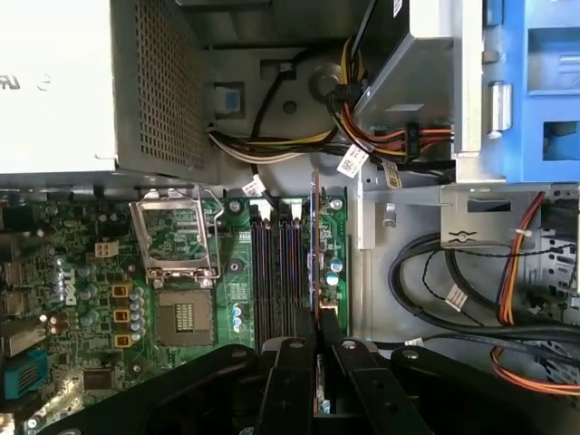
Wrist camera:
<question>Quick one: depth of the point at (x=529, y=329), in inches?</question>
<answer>Maybe 9.0 inches.</answer>
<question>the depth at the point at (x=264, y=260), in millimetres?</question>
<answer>Estimated at 252 millimetres.</answer>
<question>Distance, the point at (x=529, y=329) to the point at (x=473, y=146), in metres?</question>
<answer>Around 0.182 metres.</answer>
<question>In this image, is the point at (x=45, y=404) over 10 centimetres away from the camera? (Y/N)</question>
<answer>Y</answer>
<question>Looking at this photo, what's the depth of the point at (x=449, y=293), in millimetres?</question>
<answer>It's roughly 272 millimetres from the lens.</answer>
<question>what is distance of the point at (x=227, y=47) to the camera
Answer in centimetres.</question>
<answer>Roughly 25.7 centimetres.</answer>
